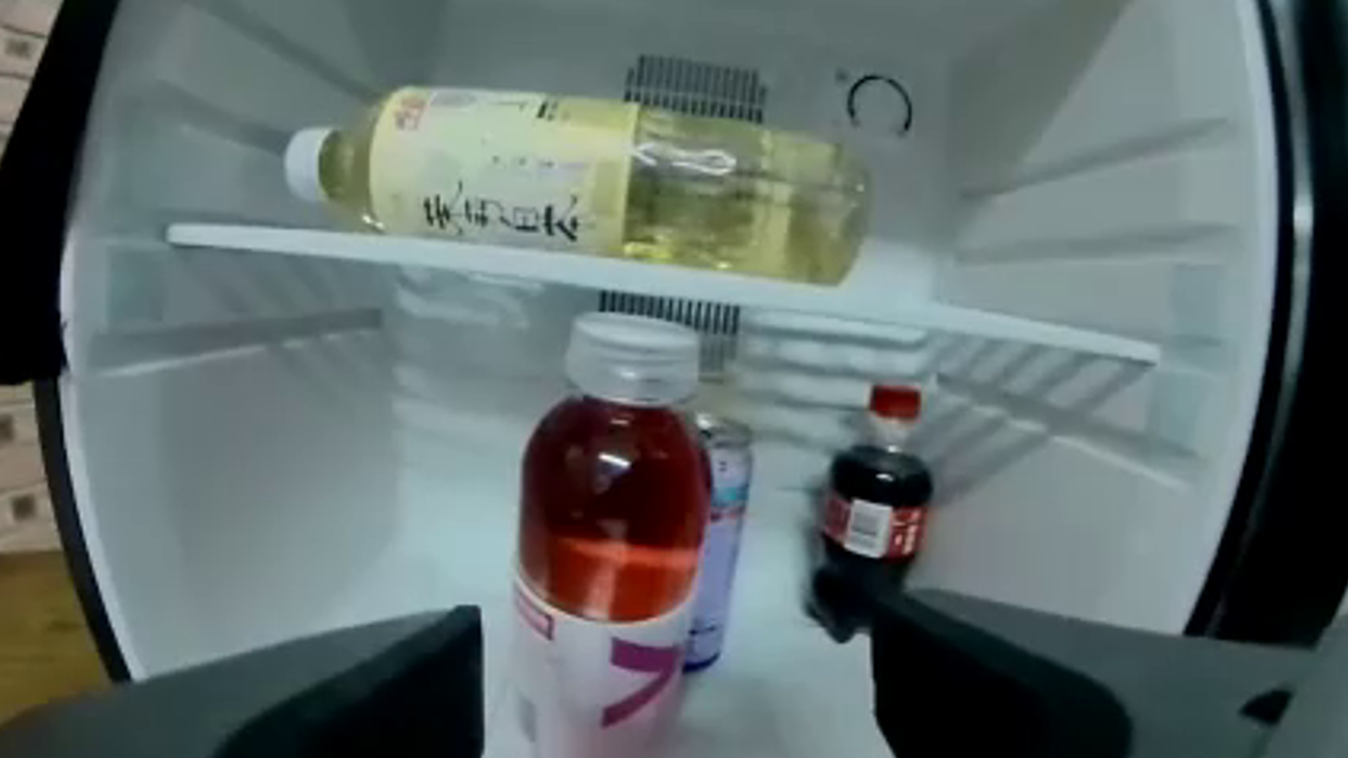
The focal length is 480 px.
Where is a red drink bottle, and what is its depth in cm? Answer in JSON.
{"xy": [607, 593], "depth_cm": 13.9}
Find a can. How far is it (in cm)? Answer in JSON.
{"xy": [724, 543], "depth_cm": 23.4}
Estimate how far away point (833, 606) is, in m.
0.274
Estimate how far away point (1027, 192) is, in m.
0.214
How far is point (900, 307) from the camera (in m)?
0.130
